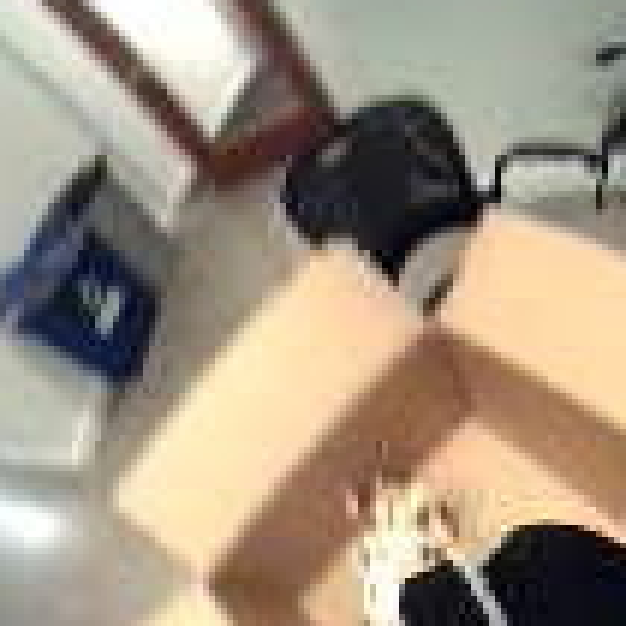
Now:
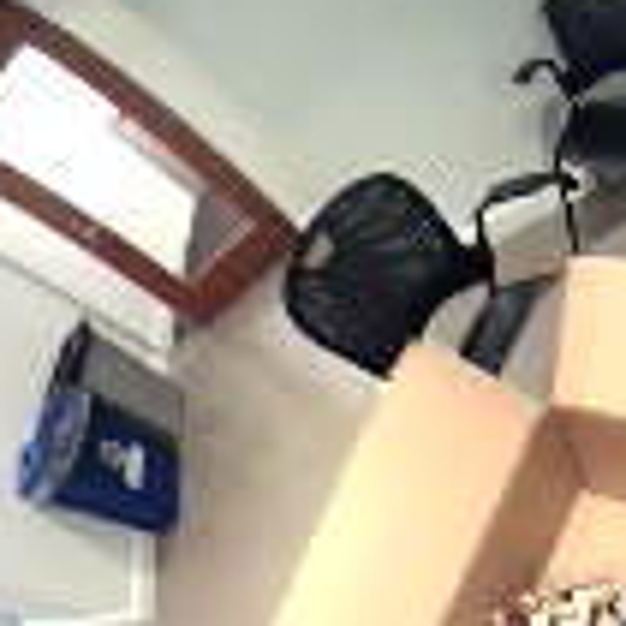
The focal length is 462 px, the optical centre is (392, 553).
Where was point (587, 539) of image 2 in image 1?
[457, 459]
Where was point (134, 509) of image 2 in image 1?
[100, 351]
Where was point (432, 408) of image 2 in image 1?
[333, 299]
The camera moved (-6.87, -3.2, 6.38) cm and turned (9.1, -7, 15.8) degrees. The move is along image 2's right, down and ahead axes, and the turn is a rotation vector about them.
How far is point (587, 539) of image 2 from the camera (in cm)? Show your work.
Match in image 1: (457, 459)
Lens distortion: too large to triangulate
Depth by eye ≈ 39.1 cm
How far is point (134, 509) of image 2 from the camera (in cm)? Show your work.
Match in image 1: (100, 351)
Lens distortion: too large to triangulate
Depth by eye ≈ 201.8 cm
